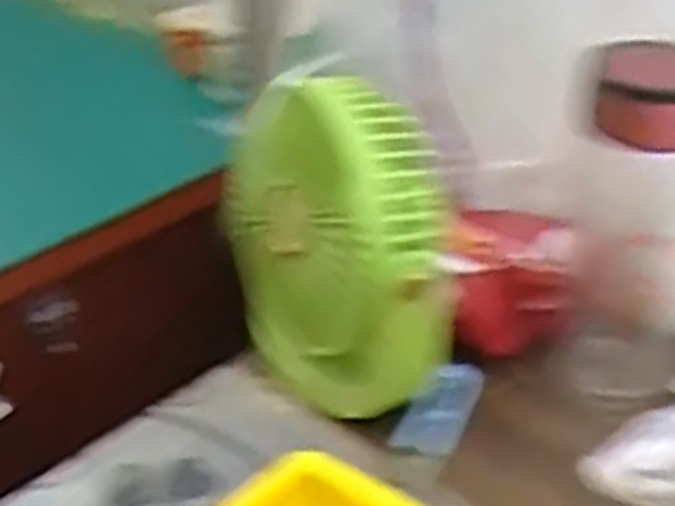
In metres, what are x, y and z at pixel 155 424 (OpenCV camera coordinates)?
(-0.101, 0.095, 0.614)

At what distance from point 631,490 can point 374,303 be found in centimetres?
15.0

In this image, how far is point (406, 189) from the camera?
0.541 m

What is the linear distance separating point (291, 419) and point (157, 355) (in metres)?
0.214

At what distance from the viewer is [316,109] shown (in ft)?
1.786

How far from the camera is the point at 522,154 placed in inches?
27.41

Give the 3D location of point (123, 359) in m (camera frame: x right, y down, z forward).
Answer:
(-0.147, 0.073, 0.761)

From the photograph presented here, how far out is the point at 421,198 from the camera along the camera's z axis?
54.7 cm

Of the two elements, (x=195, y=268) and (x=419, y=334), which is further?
(x=195, y=268)

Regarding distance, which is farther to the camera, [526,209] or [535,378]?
[526,209]

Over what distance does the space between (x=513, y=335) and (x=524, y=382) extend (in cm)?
3.1

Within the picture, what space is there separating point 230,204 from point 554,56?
0.212m

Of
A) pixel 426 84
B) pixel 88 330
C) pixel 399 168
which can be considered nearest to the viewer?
pixel 399 168

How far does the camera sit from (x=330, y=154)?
0.551m

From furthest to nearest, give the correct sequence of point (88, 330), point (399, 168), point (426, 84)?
1. point (88, 330)
2. point (426, 84)
3. point (399, 168)

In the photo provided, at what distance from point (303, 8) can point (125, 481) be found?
335 mm

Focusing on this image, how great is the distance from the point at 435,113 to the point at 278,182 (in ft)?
0.328

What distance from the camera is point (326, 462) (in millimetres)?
477

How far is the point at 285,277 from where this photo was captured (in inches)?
23.93

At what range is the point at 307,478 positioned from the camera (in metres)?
0.465

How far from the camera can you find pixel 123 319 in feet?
2.388

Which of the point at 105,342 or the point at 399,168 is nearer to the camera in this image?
the point at 399,168

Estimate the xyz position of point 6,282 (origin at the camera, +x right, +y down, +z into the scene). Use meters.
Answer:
(-0.184, 0.016, 0.615)
